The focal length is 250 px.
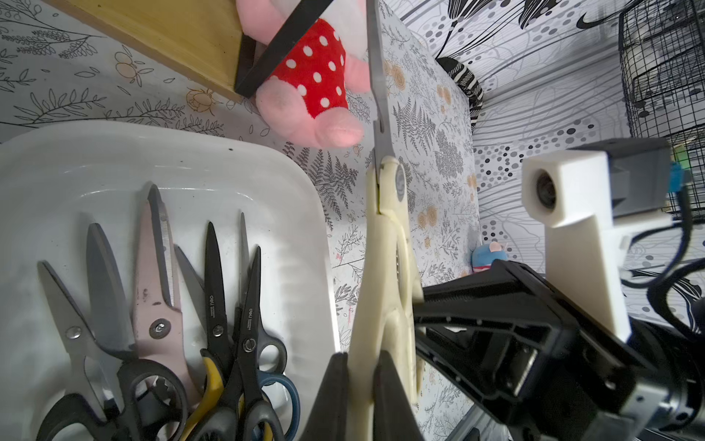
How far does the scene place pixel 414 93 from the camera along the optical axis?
490 millimetres

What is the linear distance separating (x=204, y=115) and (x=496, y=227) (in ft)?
2.438

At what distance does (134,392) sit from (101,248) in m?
0.081

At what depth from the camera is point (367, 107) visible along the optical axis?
0.371 m

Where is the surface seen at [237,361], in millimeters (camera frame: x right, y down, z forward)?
(-88, 96, 182)

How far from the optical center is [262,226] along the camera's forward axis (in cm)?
22.9

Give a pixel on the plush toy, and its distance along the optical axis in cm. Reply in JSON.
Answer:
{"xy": [309, 81], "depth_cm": 21.3}

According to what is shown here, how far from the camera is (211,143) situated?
0.482ft

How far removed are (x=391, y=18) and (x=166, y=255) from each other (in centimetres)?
50.1

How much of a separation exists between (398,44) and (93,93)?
45.0cm

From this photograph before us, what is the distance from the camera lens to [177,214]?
0.598 feet

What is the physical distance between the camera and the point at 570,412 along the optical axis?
0.116 meters

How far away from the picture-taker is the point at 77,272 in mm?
143

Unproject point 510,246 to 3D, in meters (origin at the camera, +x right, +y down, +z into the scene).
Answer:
(0.427, 0.065, 0.693)

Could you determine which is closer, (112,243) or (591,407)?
(591,407)

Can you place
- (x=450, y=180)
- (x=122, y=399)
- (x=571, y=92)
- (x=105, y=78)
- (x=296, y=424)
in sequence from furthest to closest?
(x=571, y=92)
(x=450, y=180)
(x=296, y=424)
(x=105, y=78)
(x=122, y=399)

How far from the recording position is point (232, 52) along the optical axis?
216 mm

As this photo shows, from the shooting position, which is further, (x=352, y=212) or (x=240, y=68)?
(x=352, y=212)
